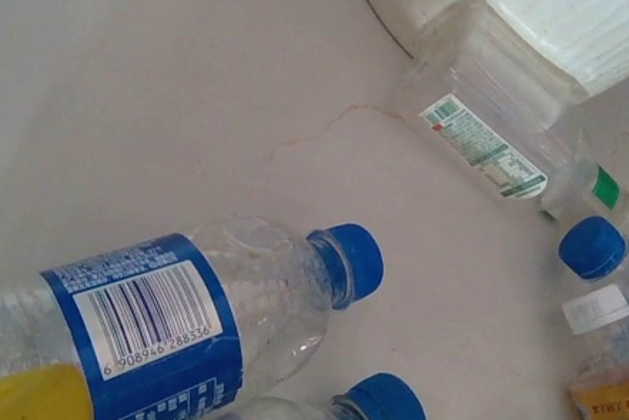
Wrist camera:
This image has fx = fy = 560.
Does pushing the gripper 40 centimeters ahead make its fingertips overshoot the white label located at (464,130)? Write 1 for yes and 0 for no. Answer: 1
Seen from the camera, does the blue-capped bottle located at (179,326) appear closer or farther than the white label? Answer: closer
Which way, left or right, should the blue cap located at (594,247) be dragged across the image to reach the blue-capped bottle? Answer: left
Does the blue-capped bottle have to move farther from or closer to the camera to get to the blue cap located at (594,247)? Answer: farther
Toward the blue-capped bottle: must the white label shift left or right in the frame? Answer: left
The white label stays where it is. Does the blue-capped bottle need to move up or down in the image to get there? Answer: up
Up or down in the image: which way must the blue cap located at (594,247) move to reach the white label? Answer: up
